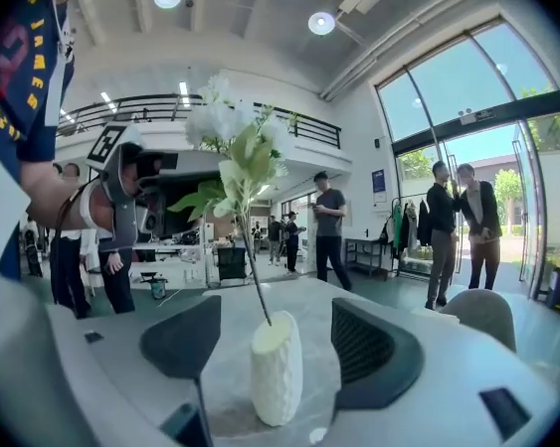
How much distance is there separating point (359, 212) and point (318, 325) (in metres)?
3.33

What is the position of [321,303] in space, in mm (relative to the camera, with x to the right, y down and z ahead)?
(177, 336, 572)

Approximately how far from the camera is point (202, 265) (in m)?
2.37

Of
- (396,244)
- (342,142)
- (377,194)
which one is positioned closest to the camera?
(396,244)

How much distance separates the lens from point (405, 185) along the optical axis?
8.086 ft

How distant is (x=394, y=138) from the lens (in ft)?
8.33

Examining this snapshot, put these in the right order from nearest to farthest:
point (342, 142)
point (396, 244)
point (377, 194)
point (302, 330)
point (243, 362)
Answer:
1. point (243, 362)
2. point (302, 330)
3. point (396, 244)
4. point (377, 194)
5. point (342, 142)

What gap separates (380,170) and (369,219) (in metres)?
1.05

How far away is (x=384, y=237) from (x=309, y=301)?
8.695ft

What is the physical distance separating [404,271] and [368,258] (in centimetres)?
82.1

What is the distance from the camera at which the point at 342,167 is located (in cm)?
332.9

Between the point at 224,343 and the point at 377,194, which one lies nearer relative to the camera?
the point at 224,343

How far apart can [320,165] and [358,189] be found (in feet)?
3.48

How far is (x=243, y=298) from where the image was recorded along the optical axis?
60.2cm

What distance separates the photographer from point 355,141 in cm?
320.4

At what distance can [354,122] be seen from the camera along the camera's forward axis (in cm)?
315.3

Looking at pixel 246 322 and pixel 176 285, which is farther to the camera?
pixel 176 285

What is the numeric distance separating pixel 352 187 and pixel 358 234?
1.16 m

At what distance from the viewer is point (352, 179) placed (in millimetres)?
3391

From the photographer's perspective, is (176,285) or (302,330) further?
(176,285)

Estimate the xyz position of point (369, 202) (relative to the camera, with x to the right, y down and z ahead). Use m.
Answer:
(1.946, -0.468, 2.969)

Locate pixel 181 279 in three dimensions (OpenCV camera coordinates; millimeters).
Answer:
(-2029, 1161, 2629)

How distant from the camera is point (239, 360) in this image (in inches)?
10.74
